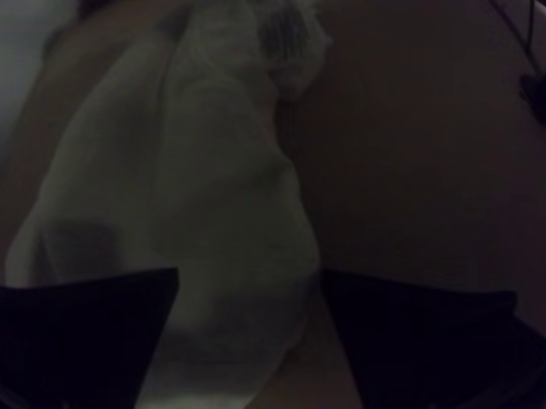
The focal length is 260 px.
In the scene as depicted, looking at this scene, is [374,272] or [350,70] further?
[350,70]

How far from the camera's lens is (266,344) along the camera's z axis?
4.68 inches

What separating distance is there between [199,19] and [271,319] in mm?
176

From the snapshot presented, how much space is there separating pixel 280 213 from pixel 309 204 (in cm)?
1.9

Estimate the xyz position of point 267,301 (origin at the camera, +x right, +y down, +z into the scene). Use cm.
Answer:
(-0.2, 4.7, 12.0)

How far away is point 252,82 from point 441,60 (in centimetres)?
14.7

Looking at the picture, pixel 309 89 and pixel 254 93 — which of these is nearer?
pixel 254 93

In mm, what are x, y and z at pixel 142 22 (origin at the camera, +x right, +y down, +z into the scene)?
(-159, -235, 241)

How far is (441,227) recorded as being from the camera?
0.410 ft

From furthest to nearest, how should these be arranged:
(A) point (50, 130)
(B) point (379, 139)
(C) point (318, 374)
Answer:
(A) point (50, 130) → (B) point (379, 139) → (C) point (318, 374)

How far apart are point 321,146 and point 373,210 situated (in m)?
0.048

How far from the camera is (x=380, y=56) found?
15.6 centimetres

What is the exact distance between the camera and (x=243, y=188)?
0.131 meters

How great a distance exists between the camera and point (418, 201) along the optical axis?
131 millimetres

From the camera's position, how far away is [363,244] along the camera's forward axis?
0.439 feet

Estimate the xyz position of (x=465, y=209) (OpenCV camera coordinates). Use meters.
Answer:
(0.114, 0.002, 0.123)

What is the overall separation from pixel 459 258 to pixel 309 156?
0.107 meters

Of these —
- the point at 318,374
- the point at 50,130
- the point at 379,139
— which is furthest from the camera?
the point at 50,130

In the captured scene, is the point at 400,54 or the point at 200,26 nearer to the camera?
the point at 200,26

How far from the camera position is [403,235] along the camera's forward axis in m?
0.130

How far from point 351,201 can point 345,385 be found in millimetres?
105

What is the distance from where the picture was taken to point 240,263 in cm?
12.7

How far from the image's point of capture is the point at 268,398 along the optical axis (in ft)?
0.403
